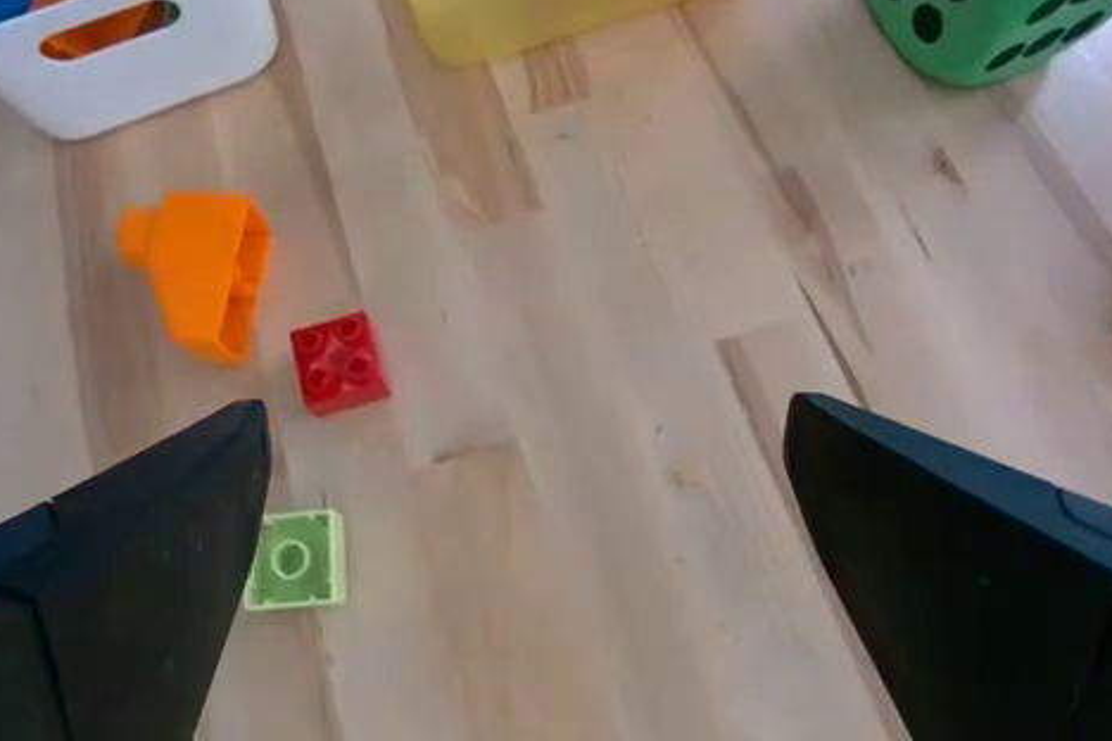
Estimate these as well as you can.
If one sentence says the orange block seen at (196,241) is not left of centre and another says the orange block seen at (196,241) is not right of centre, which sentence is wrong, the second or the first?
the first
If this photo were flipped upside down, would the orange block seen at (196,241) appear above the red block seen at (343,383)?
no
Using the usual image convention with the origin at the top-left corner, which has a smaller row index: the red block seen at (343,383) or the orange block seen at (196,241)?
the orange block
